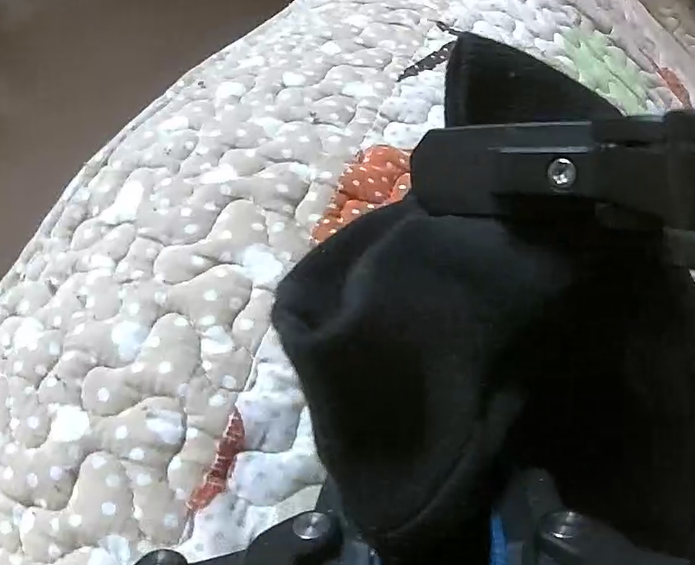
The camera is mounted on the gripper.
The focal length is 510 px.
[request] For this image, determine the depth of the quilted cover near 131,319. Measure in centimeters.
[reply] Close to 13.3 centimeters.
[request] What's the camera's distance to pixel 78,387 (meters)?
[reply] Roughly 0.120 meters.
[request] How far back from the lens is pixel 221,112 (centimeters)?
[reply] Pixel 221,112 sits about 18.3 centimeters away.
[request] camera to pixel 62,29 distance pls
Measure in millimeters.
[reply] It's roughly 482 millimeters from the lens.
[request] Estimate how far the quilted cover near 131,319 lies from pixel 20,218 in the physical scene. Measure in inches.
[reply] About 14.7 inches, straight-line.
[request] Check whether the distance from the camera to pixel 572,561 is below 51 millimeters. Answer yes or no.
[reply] no
